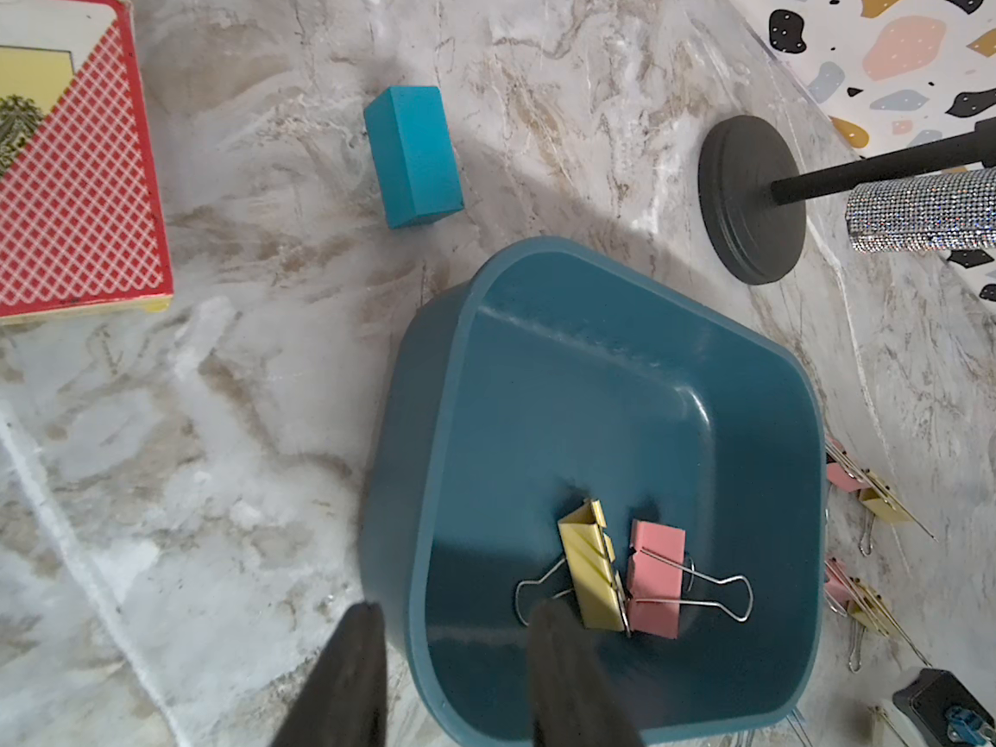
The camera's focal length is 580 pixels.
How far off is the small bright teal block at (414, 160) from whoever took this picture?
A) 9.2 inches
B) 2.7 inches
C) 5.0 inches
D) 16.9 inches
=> A)
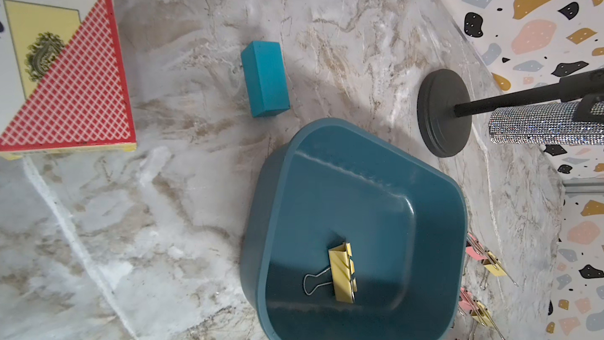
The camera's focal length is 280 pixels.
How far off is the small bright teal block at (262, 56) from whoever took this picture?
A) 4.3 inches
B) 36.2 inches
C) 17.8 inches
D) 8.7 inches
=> D)
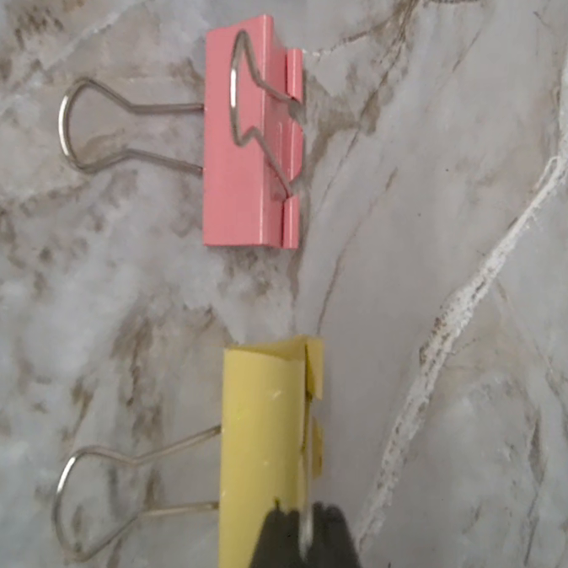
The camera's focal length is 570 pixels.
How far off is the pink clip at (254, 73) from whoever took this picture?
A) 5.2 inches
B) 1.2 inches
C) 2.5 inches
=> A)
